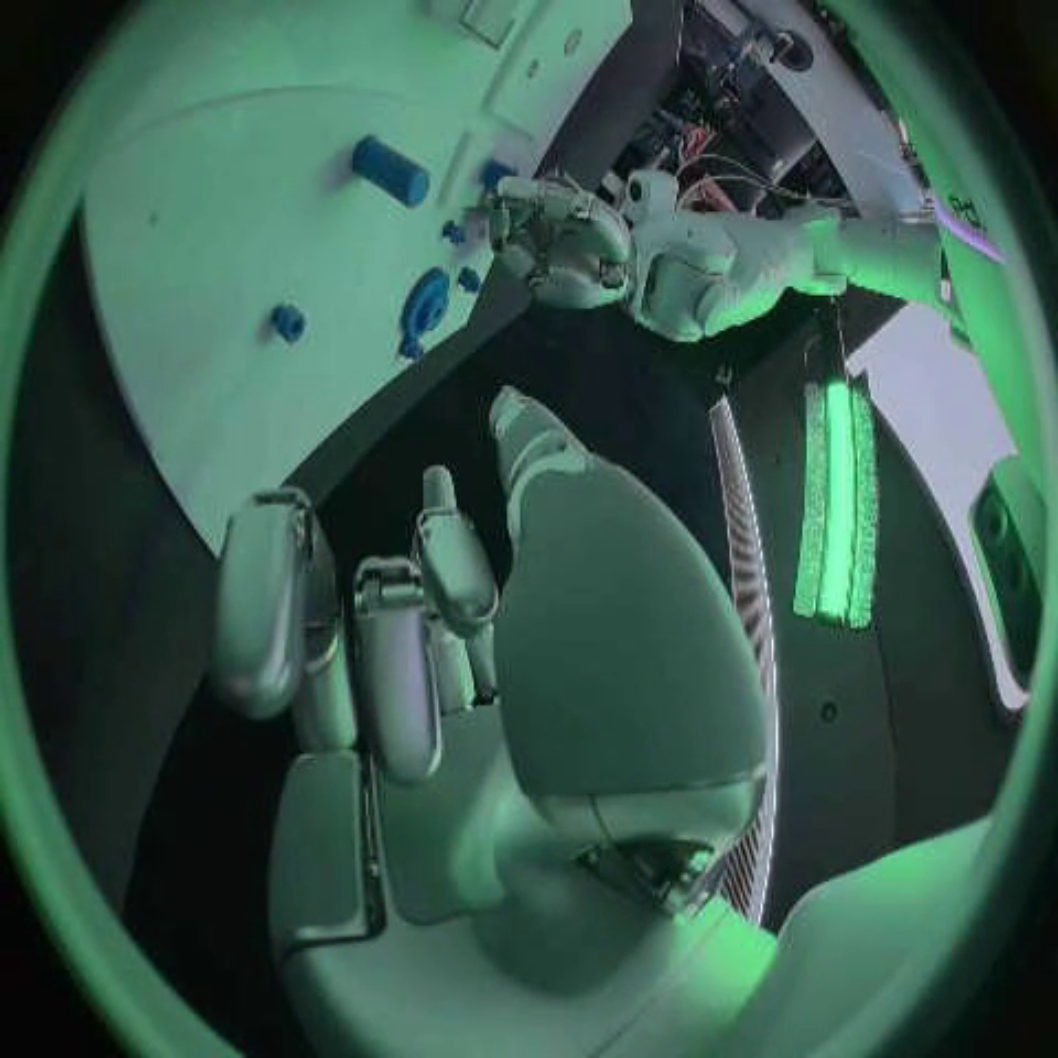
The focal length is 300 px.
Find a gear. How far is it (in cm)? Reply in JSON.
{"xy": [422, 303], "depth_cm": 23.4}
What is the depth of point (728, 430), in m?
1.967
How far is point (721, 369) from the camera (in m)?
2.134
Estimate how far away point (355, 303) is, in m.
0.163
